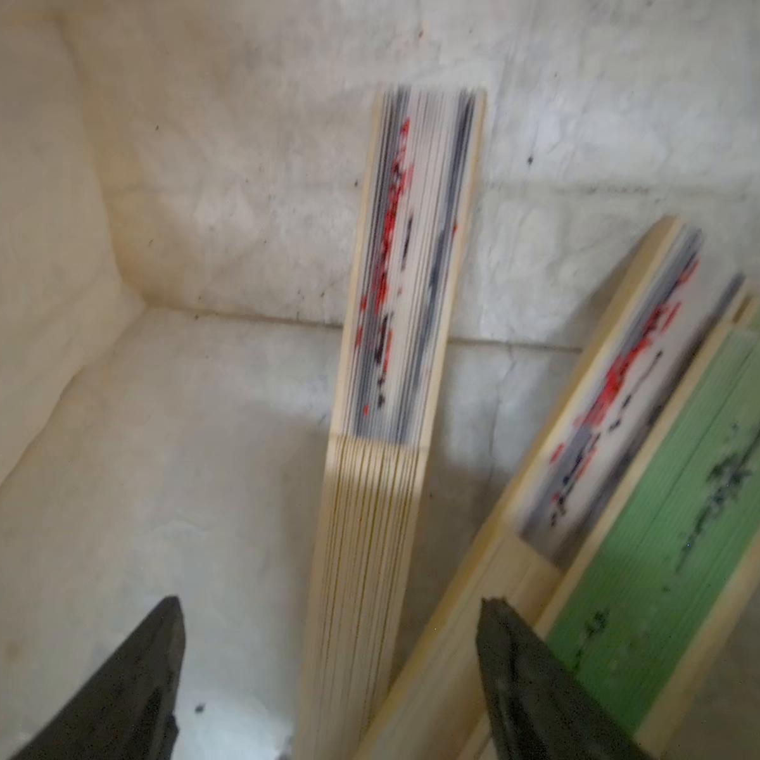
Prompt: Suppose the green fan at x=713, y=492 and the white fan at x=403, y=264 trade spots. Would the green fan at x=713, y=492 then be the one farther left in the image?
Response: yes

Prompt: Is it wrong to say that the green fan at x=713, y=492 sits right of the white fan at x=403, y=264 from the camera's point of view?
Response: no

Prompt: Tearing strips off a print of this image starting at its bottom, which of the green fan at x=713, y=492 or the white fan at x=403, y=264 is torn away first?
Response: the green fan

